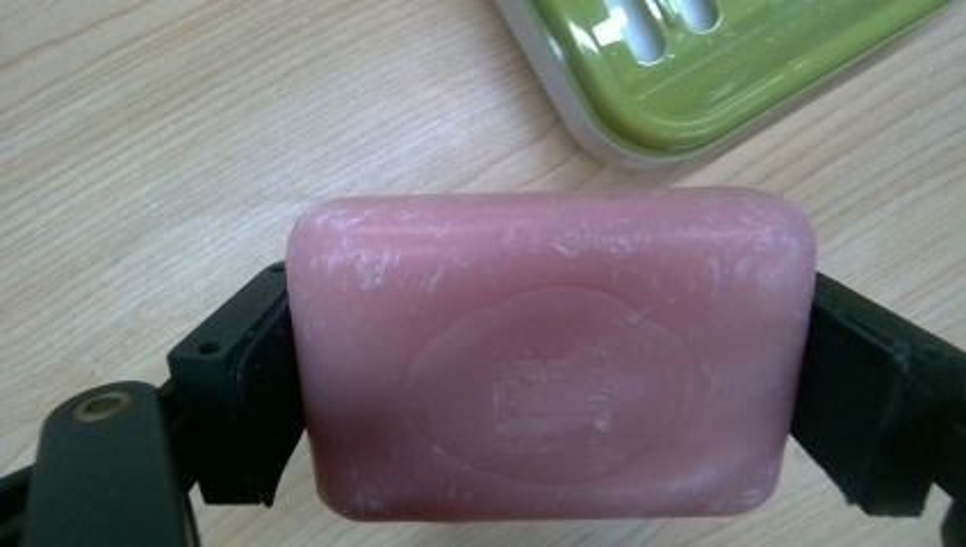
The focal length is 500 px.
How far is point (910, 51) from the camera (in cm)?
14.8
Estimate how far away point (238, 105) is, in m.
0.142
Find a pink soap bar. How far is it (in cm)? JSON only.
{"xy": [552, 336], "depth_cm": 7.1}
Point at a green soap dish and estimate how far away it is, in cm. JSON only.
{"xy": [661, 71], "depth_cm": 12.4}
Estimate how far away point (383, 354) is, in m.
0.073
